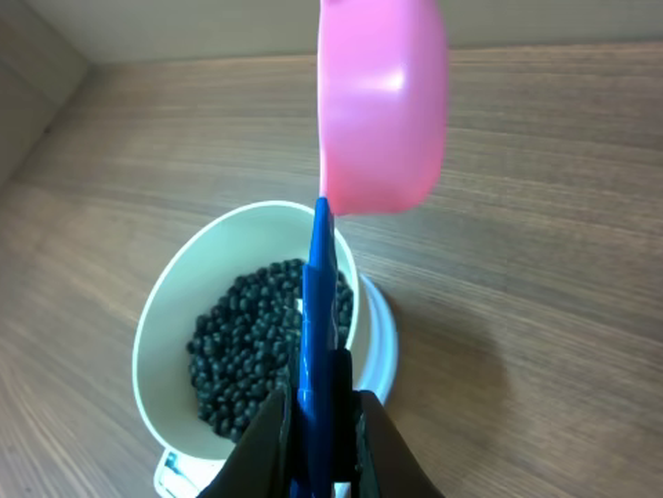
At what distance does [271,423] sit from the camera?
7.6 cm

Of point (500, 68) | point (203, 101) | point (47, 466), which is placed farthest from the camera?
point (203, 101)

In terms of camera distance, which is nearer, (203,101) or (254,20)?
(254,20)

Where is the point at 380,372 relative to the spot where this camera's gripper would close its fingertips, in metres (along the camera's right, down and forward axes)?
(0.034, 0.048, 0.206)

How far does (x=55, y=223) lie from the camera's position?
653mm

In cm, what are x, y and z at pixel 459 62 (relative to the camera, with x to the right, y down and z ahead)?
(12.2, -17.7, 42.6)

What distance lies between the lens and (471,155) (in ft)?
1.222

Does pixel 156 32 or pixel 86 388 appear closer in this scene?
pixel 86 388

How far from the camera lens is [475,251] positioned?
1.097 ft

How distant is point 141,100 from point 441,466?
67.5cm

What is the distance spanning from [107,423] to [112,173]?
364mm

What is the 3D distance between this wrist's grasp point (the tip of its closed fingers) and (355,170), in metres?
0.064

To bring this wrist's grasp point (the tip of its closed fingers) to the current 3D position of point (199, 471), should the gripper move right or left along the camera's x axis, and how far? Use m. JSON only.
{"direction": "left", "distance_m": 0.098}

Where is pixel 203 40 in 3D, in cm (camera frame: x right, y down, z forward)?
(-18.1, -29.5, 63.0)

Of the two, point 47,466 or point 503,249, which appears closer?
point 503,249

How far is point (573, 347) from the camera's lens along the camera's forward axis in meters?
0.276

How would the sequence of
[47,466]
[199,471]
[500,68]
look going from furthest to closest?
[47,466]
[500,68]
[199,471]

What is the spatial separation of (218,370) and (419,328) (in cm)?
14.5

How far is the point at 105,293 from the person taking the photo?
519mm

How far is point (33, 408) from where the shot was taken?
48.6cm

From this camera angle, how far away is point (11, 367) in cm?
54.2

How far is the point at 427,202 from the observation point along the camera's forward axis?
0.372 m

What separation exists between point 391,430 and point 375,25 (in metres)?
0.098

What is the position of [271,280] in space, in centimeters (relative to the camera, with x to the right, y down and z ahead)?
(-4.6, 2.4, 34.3)

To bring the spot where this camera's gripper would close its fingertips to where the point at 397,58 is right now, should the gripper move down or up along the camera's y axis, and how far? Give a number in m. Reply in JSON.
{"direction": "up", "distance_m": 0.083}

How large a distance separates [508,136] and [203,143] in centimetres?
37.0

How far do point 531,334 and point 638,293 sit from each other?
0.067 metres
